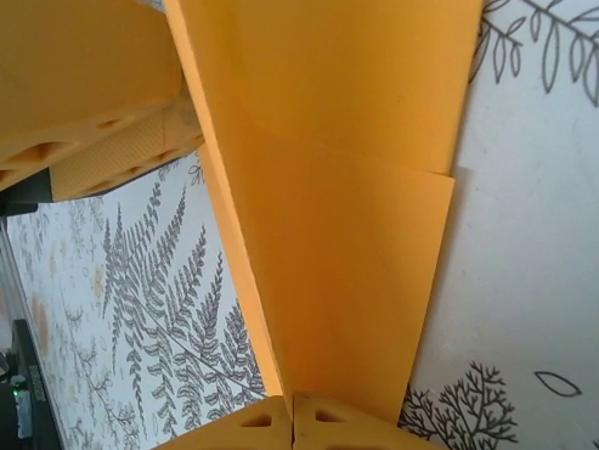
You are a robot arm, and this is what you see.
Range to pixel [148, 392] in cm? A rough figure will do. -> 18 centimetres
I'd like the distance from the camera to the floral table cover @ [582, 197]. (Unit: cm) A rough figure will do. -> 6 centimetres
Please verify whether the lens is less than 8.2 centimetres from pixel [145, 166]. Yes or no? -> No
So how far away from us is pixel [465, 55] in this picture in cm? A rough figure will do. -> 7 centimetres
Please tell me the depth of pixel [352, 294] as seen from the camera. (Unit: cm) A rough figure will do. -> 8 centimetres
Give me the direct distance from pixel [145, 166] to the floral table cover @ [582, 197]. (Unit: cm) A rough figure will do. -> 11 centimetres
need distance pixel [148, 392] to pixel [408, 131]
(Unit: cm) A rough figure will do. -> 15 centimetres
